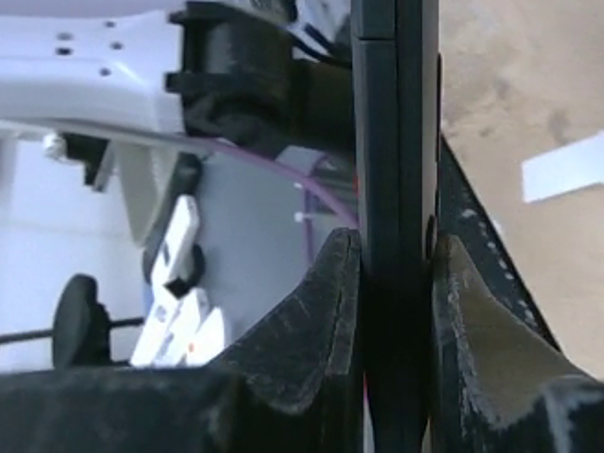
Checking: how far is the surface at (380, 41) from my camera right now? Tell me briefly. The surface at (380, 41) lies at roughly 9.9 centimetres from the camera.
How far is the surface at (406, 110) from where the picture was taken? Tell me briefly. The surface at (406, 110) appears at a camera distance of 10.3 centimetres.
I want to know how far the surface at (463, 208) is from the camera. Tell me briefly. From the viewpoint of this photo, the surface at (463, 208) is 42.5 centimetres away.
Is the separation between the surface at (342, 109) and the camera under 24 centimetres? no
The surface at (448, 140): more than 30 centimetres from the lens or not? yes
